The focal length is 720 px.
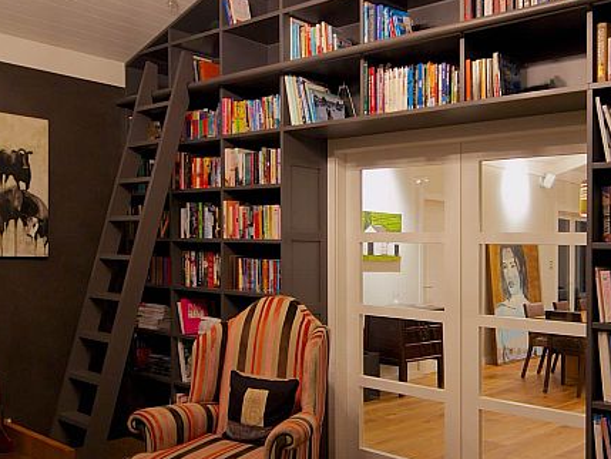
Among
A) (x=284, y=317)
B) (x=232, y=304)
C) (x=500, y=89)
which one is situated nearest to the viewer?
(x=500, y=89)

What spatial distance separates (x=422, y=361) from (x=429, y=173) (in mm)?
1069

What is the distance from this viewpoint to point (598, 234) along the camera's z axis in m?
2.89

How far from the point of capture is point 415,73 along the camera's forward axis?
3.60 metres

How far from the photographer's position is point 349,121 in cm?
395

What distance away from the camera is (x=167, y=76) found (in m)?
5.69

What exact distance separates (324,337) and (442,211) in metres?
0.95

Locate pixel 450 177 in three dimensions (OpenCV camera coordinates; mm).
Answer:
(811, -290, 3899)

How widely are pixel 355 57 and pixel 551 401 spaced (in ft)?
6.75

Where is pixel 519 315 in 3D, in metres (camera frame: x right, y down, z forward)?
(1.10, 0.44, 3.61)

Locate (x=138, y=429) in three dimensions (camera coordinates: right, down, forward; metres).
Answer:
(-0.76, 0.93, 3.63)

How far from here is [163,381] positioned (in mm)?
5137

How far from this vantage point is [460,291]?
3.88m

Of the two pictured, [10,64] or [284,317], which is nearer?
[284,317]

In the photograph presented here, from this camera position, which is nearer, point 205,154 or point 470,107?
point 470,107

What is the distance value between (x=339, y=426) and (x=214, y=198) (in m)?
1.77

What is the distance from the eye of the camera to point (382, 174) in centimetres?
430

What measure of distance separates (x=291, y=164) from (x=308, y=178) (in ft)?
0.52

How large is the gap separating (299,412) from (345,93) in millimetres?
1849

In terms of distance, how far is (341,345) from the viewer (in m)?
4.54

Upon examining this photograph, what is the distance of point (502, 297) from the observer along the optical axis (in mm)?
3703

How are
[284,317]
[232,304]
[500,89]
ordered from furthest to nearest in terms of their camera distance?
[232,304] > [284,317] > [500,89]

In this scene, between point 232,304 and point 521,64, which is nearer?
point 521,64
